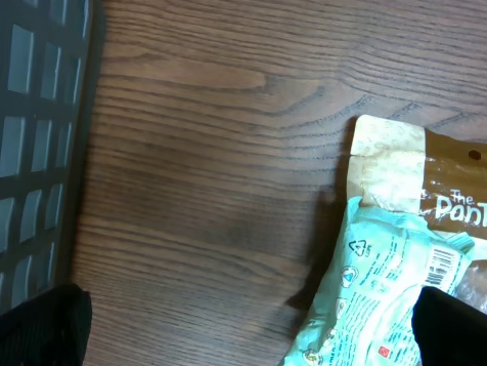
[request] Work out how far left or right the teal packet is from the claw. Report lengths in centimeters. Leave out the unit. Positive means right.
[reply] +8.1
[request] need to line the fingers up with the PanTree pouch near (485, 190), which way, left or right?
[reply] right
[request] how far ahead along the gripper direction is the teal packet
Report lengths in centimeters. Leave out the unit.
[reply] 7.3
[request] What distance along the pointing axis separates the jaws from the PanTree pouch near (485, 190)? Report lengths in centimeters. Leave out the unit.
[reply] 10.4
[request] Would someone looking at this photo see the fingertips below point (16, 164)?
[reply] yes
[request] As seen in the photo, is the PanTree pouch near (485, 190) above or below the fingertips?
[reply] above
